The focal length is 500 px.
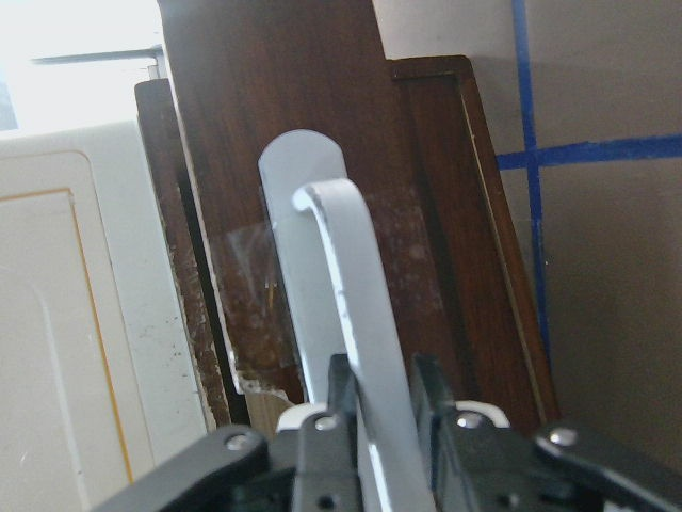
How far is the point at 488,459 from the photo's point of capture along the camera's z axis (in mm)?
91

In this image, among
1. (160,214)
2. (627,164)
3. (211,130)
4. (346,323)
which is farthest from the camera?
(160,214)

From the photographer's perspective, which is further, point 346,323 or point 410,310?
point 410,310

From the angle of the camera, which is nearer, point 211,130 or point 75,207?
point 211,130

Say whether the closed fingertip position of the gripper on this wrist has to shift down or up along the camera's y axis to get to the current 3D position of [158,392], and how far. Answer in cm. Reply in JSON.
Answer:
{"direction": "down", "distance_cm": 3.1}

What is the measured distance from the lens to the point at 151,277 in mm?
256

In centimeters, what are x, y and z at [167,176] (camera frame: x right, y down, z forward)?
(-9.5, -4.0, 25.9)

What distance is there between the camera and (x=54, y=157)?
0.820 feet

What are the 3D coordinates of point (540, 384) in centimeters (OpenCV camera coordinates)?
(11.8, 8.0, 30.7)

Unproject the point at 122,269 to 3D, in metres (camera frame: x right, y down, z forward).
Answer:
(-0.115, 0.008, 0.252)

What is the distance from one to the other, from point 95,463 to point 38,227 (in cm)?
11.7

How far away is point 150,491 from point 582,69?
0.25 metres

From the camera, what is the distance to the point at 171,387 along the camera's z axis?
0.25 meters

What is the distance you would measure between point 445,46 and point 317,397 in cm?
27.6

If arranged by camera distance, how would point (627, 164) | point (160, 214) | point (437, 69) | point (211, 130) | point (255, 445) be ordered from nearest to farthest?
point (255, 445)
point (211, 130)
point (627, 164)
point (160, 214)
point (437, 69)

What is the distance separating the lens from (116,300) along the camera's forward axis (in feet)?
0.82

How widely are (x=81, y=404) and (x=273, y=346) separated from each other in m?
0.13

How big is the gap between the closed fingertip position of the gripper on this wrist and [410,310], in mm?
30

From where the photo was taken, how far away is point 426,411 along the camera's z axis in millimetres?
126

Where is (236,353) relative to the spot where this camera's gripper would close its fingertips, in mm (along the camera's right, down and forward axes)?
(-50, -5, 12)

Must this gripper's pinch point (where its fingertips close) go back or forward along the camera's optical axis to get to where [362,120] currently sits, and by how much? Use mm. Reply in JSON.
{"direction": "forward", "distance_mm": 22}

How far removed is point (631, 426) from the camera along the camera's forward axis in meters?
0.26

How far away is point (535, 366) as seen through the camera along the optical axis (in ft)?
1.01

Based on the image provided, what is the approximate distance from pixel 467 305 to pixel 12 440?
244mm

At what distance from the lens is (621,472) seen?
92 millimetres

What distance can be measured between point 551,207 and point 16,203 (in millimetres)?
280

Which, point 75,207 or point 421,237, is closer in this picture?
point 421,237
